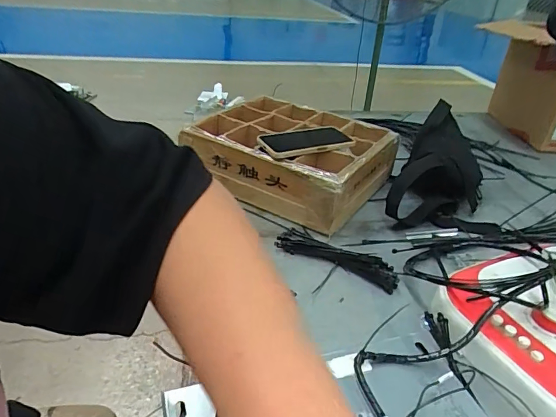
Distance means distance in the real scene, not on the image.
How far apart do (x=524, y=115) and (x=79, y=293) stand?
1277 millimetres

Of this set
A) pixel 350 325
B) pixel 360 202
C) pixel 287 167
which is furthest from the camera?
pixel 360 202

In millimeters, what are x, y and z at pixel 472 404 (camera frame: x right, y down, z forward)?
(204, 205, 439)

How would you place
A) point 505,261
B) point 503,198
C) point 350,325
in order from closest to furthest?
1. point 350,325
2. point 505,261
3. point 503,198

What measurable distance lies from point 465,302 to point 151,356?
0.970m

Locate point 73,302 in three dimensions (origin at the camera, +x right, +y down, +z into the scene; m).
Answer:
(-0.124, 0.057, 0.254)

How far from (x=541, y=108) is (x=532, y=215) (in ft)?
1.739

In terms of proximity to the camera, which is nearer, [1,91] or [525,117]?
[1,91]

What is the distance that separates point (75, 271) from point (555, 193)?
2.600ft

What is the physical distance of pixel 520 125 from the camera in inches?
47.85

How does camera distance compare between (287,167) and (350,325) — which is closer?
(350,325)

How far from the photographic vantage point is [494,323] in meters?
0.494

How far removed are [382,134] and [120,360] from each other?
0.947 meters

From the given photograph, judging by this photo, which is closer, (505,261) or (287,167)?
(505,261)

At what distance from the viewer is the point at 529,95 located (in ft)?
3.744

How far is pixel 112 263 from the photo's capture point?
241 millimetres

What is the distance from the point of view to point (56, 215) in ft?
0.709

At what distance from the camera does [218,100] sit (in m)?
2.872

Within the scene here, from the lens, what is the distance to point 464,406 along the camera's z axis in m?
0.435

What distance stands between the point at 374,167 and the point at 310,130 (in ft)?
0.471

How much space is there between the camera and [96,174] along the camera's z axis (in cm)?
22.0

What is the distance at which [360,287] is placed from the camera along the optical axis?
596 millimetres

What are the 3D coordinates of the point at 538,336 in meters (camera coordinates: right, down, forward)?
(0.301, 0.148, 0.484)
